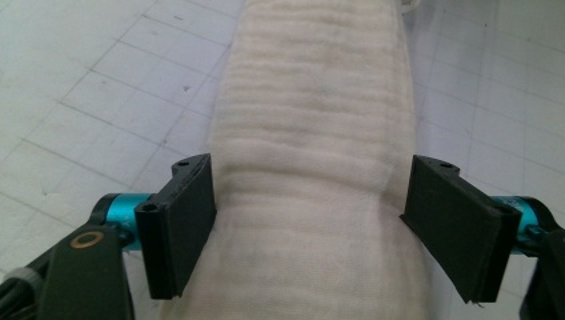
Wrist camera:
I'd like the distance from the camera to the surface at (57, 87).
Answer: 123 millimeters
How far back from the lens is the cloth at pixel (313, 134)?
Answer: 96 millimeters
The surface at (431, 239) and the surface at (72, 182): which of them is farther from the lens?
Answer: the surface at (72, 182)
